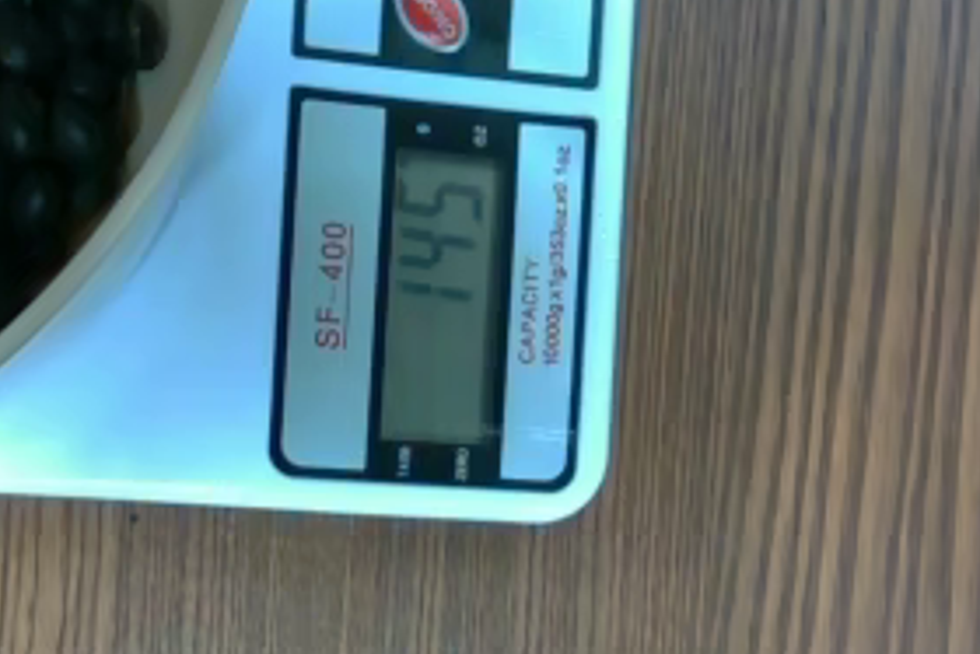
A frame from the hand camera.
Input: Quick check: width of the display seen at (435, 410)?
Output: 19 mm
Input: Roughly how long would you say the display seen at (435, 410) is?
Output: Best guess, 51 mm.
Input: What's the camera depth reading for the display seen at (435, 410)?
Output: It's roughly 202 mm from the lens.
